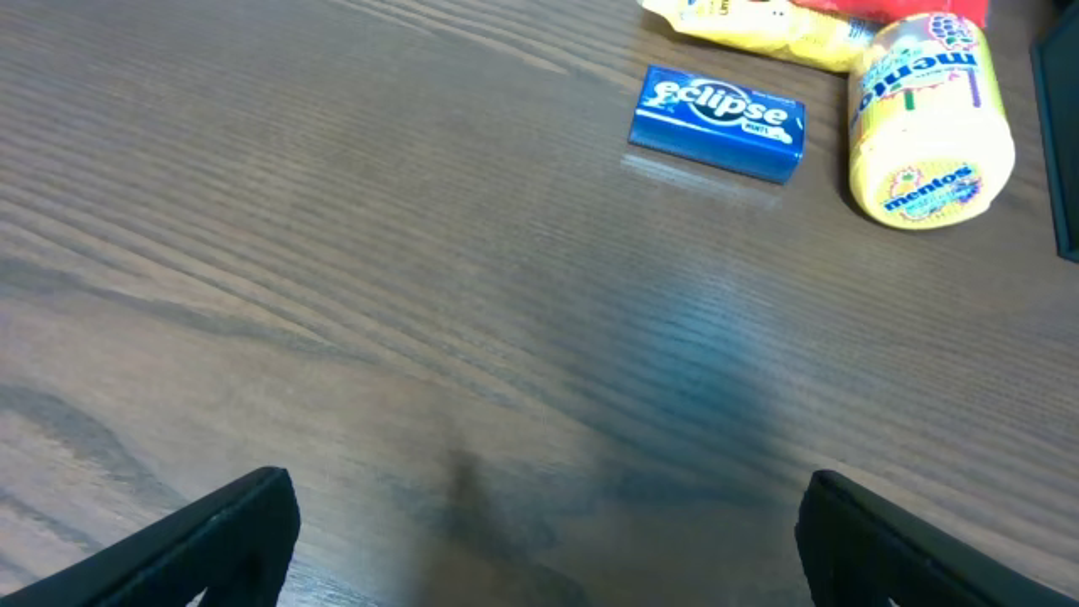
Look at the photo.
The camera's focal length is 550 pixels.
Looking at the picture, what's the actual width of the blue Eclipse box, in m? Number only.
0.04
camera to the blue Eclipse box distance pls
[m] Number only.
0.24
Length of the blue Eclipse box (longest side), in m? Number only.
0.08
